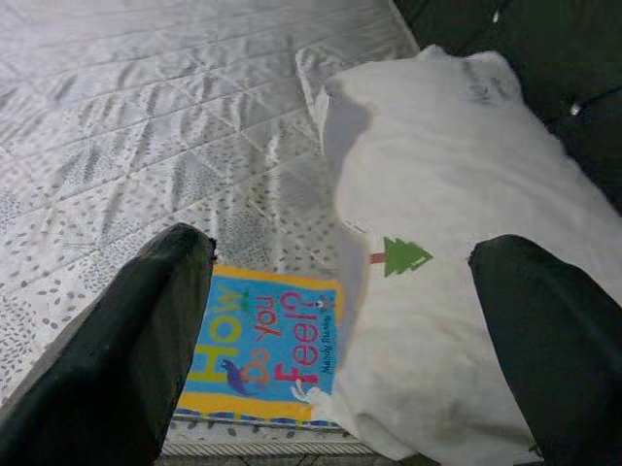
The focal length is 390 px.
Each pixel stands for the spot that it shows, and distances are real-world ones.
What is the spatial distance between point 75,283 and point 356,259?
30.2 centimetres

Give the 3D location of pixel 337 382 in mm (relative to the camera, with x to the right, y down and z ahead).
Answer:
(26, 143, 377)

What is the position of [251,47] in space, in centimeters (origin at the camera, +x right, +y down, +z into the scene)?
(-13.0, -40.2, 86.8)

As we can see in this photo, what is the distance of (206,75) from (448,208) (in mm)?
573

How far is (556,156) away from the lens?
1.439 feet

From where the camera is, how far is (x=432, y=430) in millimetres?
340

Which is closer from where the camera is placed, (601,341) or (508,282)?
(601,341)

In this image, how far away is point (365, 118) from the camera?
0.508m

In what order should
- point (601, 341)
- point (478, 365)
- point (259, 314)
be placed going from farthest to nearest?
point (259, 314) → point (478, 365) → point (601, 341)

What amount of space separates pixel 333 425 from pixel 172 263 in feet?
1.162

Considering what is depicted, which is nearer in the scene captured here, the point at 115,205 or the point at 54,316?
the point at 54,316

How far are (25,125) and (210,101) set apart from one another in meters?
0.278

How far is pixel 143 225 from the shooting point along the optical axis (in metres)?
0.497

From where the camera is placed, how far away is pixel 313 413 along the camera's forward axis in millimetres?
383

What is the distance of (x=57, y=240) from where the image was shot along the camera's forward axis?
1.514 feet

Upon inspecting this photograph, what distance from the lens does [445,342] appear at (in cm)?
33.0

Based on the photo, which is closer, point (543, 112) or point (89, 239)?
point (89, 239)

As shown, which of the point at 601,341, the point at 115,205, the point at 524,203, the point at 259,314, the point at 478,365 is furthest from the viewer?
the point at 115,205

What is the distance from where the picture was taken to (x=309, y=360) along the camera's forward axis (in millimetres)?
418

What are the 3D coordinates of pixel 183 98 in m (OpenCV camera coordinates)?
(-0.222, -0.231, 0.694)

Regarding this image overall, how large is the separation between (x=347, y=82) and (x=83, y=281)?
44.6cm

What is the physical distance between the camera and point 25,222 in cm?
47.1

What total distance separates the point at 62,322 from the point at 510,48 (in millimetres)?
739
